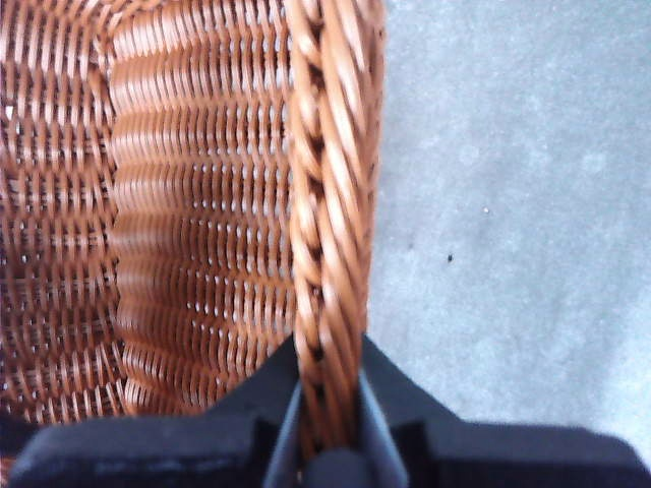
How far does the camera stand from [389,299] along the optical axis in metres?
0.270

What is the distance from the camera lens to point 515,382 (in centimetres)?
23.3

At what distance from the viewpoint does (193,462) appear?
0.174 ft

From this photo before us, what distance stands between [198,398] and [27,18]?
0.200 metres

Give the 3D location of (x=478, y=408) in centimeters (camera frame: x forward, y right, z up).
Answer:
(24.0, 7.5, -8.6)

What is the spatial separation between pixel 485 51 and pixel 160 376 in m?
0.248

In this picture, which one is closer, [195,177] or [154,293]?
[195,177]

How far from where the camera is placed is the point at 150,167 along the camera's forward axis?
0.228 meters

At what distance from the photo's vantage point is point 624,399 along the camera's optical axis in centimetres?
21.1

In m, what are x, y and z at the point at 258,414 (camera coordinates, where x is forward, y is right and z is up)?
(0.081, -0.013, -0.030)

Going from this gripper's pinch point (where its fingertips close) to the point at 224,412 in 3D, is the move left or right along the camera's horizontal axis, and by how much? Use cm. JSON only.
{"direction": "left", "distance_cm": 1.9}

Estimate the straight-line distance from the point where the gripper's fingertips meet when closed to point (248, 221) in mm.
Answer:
77

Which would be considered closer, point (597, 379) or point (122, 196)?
point (597, 379)

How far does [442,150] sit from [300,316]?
193 mm

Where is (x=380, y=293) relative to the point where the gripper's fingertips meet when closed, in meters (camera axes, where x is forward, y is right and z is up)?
(0.139, 0.028, -0.004)

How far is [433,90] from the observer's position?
0.273 meters

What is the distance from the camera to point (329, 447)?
9.9cm

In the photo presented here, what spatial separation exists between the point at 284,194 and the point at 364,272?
89 mm

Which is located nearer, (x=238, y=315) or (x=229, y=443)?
(x=229, y=443)

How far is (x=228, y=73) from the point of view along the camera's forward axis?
0.640ft

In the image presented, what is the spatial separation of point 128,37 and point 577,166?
0.233 meters

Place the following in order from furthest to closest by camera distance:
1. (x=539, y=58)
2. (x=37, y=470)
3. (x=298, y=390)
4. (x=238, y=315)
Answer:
(x=539, y=58)
(x=238, y=315)
(x=298, y=390)
(x=37, y=470)

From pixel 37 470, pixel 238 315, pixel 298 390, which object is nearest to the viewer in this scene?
pixel 37 470

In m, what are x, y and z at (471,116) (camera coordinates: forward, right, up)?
(0.261, 0.078, 0.072)

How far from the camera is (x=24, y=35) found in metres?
0.220

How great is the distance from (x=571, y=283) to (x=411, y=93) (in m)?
0.141

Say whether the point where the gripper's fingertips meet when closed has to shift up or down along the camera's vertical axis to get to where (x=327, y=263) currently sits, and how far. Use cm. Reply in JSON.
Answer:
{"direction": "up", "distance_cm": 2.1}
